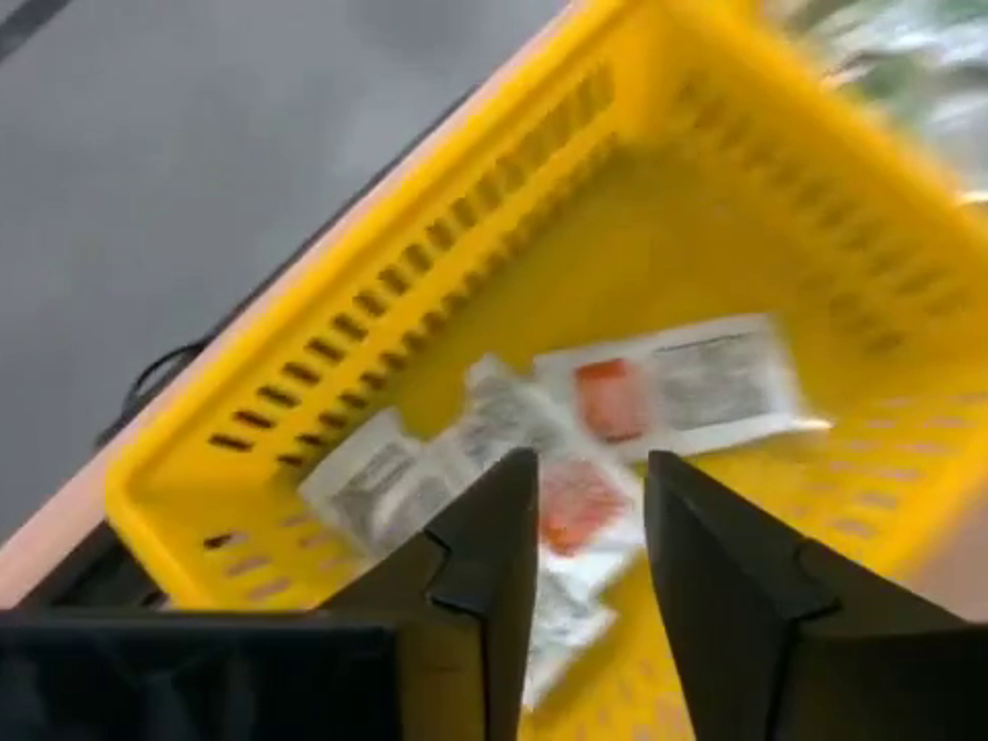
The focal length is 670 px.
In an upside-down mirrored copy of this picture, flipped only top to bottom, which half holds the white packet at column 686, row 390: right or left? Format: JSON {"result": "right"}
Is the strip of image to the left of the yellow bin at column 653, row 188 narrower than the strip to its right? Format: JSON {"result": "no"}
